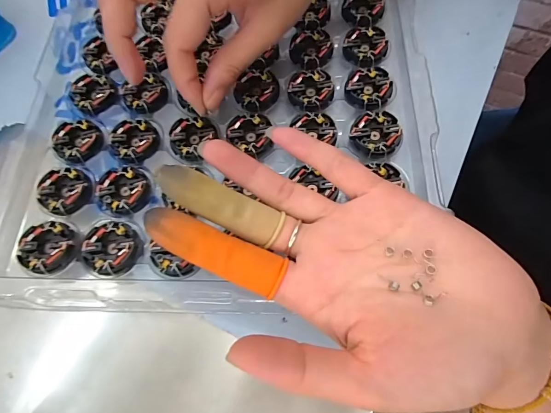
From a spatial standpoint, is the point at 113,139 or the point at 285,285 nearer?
the point at 285,285

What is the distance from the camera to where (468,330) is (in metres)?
0.130

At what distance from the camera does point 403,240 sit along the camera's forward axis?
0.153m

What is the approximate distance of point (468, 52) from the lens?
10.17 inches

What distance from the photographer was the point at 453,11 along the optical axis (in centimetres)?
27.2

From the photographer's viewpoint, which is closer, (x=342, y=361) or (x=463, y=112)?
(x=342, y=361)

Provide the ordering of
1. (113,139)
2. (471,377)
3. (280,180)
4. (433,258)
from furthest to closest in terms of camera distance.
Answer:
(113,139)
(280,180)
(433,258)
(471,377)

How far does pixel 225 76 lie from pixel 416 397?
188mm

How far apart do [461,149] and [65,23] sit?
13.42 inches

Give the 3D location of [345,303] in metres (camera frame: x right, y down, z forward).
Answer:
(0.030, 0.042, 0.146)

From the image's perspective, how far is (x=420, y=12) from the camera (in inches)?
10.63

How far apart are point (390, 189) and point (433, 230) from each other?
27mm

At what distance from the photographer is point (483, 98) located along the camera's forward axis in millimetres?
239

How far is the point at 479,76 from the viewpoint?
24.7 centimetres

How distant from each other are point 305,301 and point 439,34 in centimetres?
23.8

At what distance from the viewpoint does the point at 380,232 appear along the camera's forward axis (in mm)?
155

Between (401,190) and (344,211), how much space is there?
3.0 centimetres

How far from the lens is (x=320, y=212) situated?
0.165 m

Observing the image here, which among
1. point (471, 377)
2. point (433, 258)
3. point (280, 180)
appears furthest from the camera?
point (280, 180)

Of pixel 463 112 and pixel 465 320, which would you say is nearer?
pixel 465 320

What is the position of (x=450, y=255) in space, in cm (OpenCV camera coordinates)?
(7.5, 2.1, 14.6)

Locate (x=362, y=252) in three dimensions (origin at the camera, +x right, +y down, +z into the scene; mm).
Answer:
(39, 21, 152)

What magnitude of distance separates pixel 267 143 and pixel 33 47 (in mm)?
335
